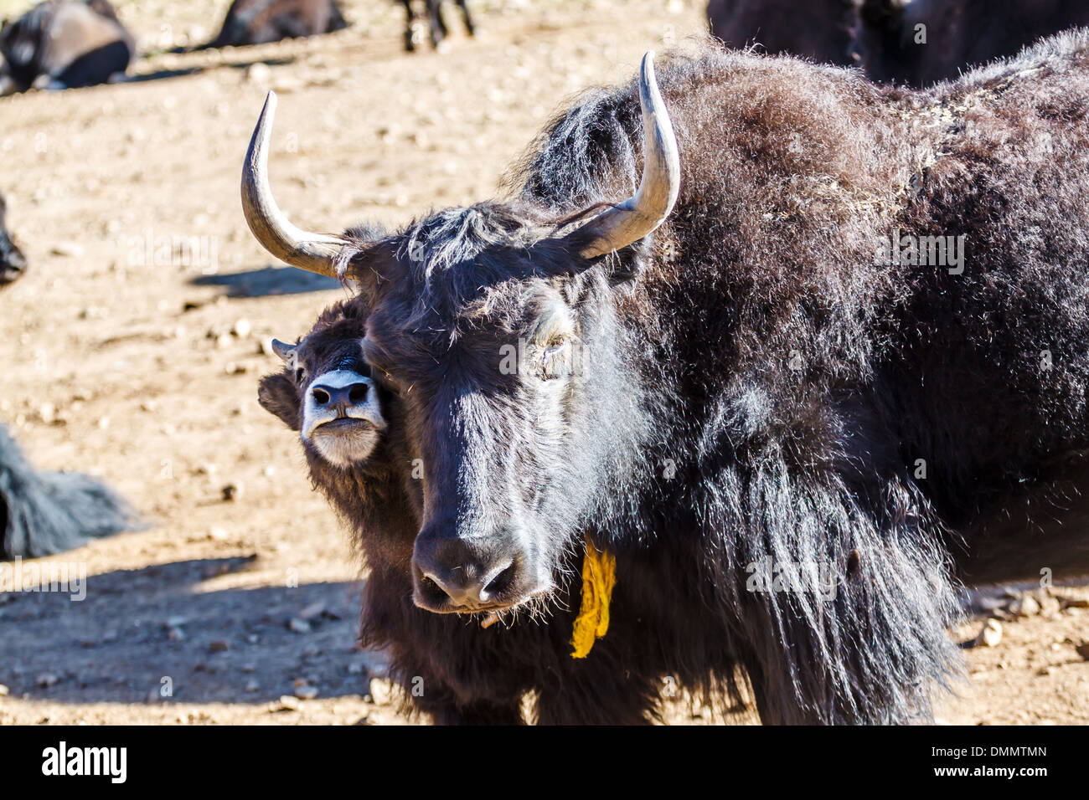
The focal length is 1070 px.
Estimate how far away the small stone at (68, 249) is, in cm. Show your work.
Edges: (51, 247), (83, 251)
Physical span ≈ 28.2 cm
Apparent span = √((83 - 51)² + (251 - 247)²) = 32 px
Depth = focal length · physical span / apparent span = 1070 · 28.2 / 32 = 942.9 cm
